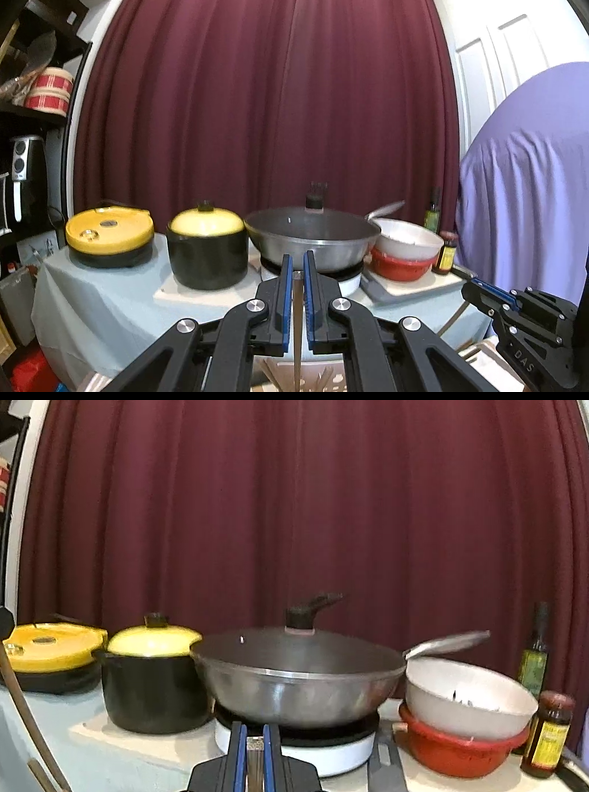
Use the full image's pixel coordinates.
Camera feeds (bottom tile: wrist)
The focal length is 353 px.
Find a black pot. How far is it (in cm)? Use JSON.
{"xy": [158, 695], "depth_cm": 56.4}
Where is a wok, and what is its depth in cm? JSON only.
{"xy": [301, 684], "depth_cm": 39.2}
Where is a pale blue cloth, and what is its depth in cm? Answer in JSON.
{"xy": [118, 769], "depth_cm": 48.4}
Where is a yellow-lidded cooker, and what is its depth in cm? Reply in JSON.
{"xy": [50, 650], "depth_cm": 66.1}
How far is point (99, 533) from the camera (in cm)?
100.9
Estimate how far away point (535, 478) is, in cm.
56.5
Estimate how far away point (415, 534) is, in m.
0.748
